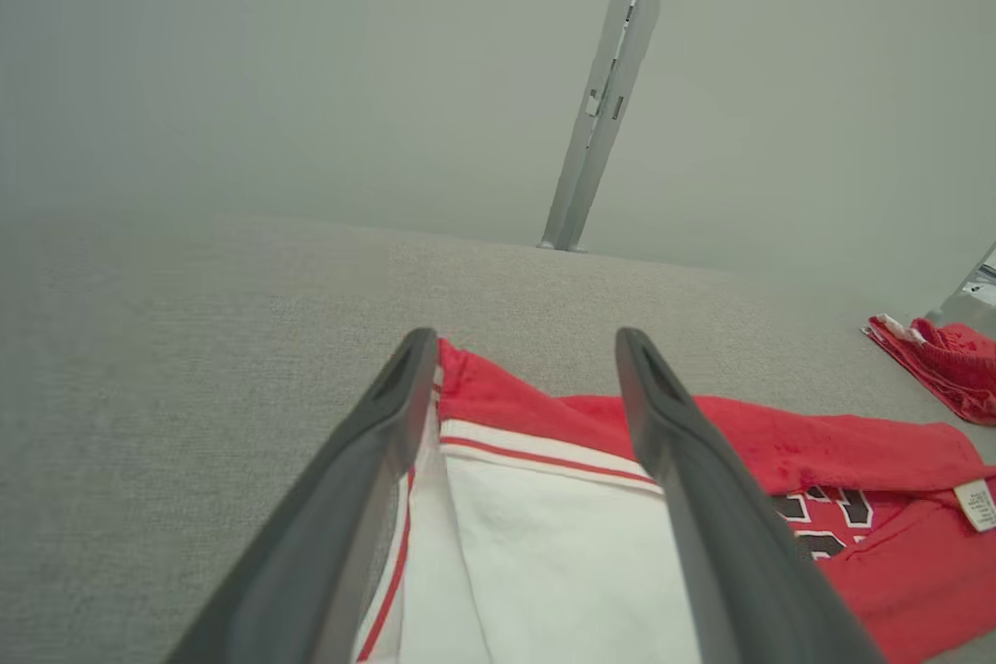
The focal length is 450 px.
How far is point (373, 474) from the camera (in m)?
0.072
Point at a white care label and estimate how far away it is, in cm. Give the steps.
Location: (975, 499)
Endpoints: (968, 483), (988, 529)
Size in pixels = √((988 − 968)² + (529 − 483)²) = 50 px
Physical size ≈ 3.0 cm
Distance from the camera = focal length × physical size / size in pixels = 450 × 3.0 / 50 = 27.0 cm
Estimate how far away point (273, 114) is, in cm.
61.0
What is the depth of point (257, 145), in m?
0.630
